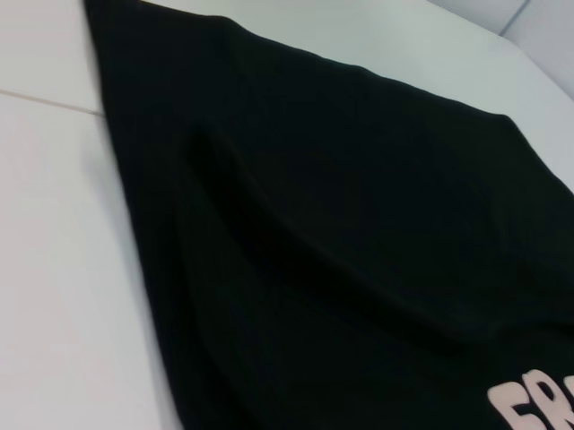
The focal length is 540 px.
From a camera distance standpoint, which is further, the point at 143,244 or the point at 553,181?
the point at 553,181

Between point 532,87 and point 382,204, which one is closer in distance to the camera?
point 382,204

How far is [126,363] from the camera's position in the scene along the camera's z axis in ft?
0.704

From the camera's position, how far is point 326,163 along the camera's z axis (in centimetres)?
39.7

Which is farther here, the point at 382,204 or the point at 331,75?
the point at 331,75

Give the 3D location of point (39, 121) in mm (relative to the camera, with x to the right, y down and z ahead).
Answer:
(-126, -51, 289)

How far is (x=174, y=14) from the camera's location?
0.446m

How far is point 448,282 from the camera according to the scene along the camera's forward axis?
14.33 inches

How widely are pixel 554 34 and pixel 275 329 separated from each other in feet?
3.281

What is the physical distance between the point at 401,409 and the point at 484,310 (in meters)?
0.126

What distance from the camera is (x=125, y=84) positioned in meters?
0.347

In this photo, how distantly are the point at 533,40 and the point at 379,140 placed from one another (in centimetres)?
76.6

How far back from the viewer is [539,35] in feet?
3.449

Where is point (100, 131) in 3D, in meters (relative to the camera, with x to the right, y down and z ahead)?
(-0.101, -0.049, 0.308)

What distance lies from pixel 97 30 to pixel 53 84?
77 mm

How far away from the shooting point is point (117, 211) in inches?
10.61

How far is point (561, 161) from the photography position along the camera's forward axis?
674mm
